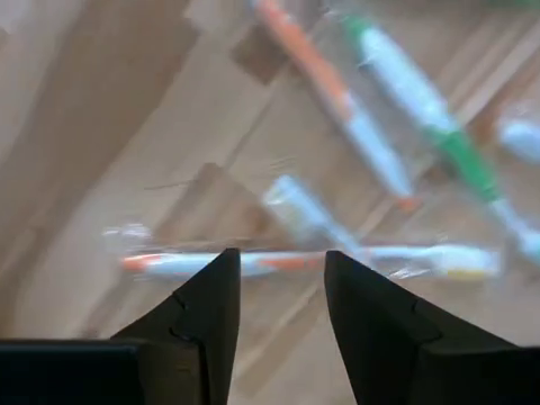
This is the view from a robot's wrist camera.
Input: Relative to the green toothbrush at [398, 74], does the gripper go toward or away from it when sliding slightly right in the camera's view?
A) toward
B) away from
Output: A
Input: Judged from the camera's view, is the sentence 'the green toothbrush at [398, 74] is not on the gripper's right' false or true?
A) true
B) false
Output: B
